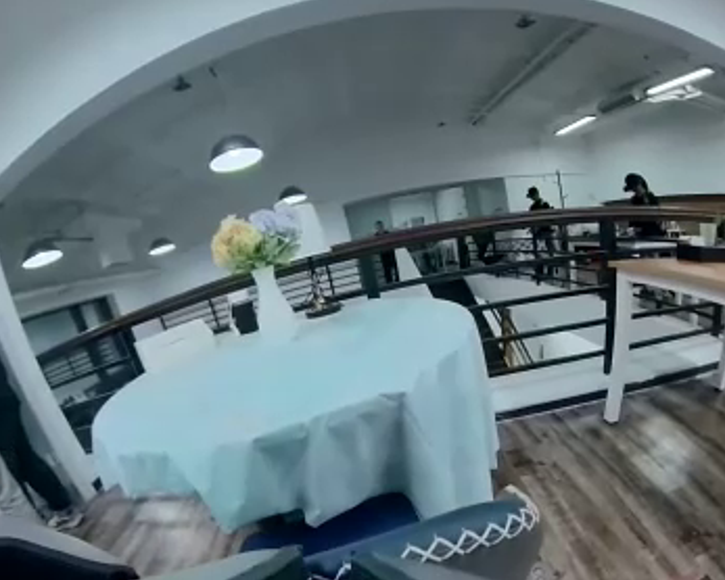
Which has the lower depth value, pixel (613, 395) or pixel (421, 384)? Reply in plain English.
Pixel (421, 384) is the nearer one.

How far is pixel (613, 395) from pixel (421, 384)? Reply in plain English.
roughly 141.6 cm

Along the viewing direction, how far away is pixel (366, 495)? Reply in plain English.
Approximately 39.5 cm.

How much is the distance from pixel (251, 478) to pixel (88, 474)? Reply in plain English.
About 208.0 cm apart.

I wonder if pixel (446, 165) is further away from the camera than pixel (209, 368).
yes

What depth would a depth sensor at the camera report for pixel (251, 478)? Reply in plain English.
The depth is 33.2 cm.

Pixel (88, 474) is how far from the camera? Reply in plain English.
Maybe 133.7 cm.

